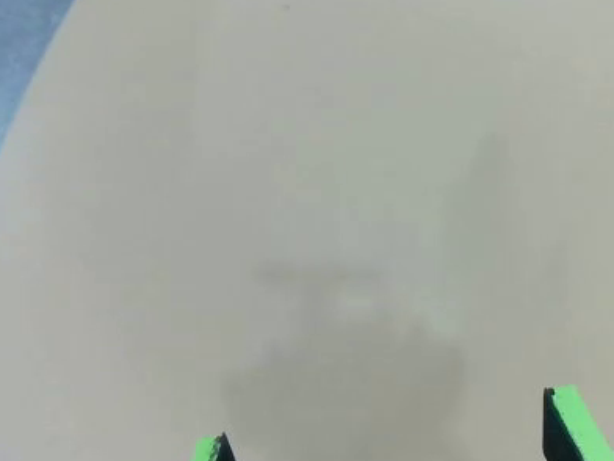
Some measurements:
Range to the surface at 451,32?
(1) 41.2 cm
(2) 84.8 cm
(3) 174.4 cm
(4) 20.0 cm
1
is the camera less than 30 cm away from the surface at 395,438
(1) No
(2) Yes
1
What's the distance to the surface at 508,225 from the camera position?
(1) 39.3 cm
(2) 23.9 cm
1
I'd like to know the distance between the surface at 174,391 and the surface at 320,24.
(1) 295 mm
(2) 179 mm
1
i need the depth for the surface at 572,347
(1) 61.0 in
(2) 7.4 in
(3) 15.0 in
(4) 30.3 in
3
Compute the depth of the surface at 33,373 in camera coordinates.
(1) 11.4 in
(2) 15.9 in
2
